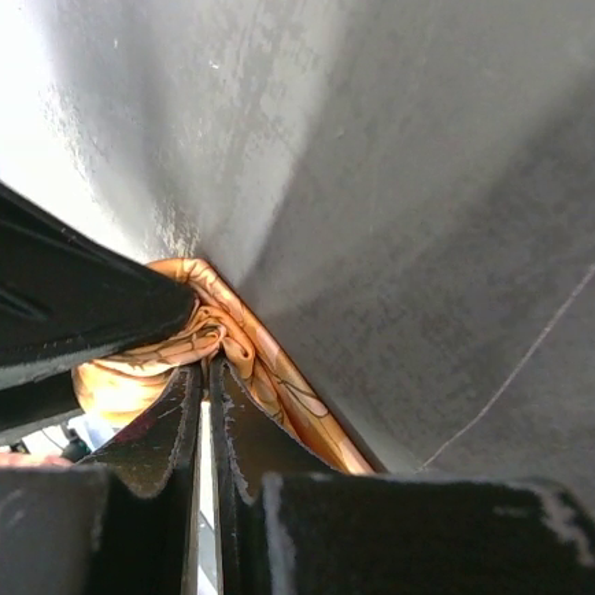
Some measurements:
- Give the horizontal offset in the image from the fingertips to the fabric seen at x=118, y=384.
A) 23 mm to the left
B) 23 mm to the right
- A
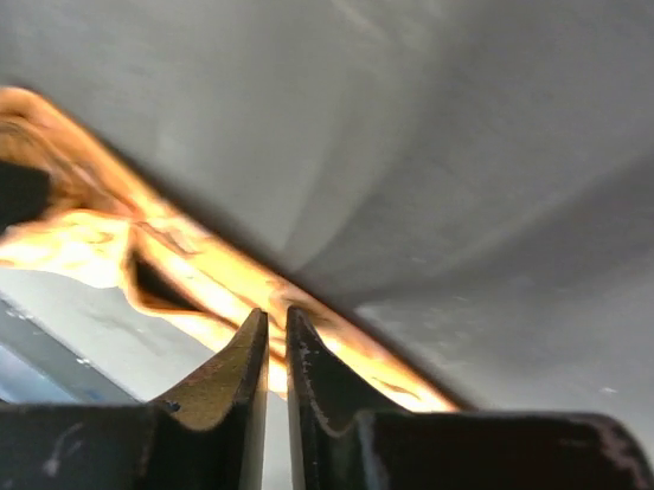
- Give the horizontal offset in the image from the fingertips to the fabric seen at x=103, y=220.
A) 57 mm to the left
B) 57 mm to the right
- A
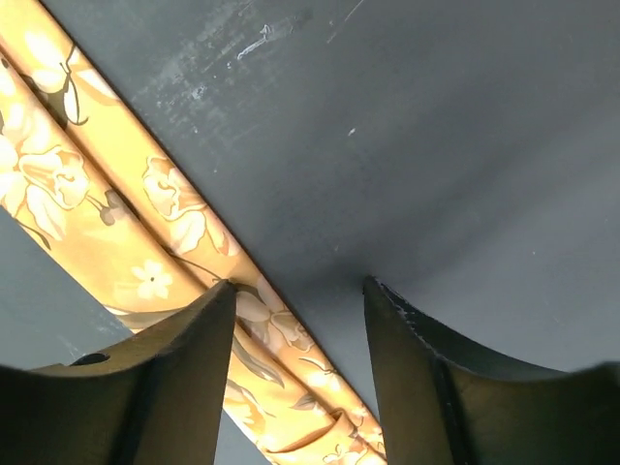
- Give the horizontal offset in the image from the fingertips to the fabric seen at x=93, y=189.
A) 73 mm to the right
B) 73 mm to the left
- B
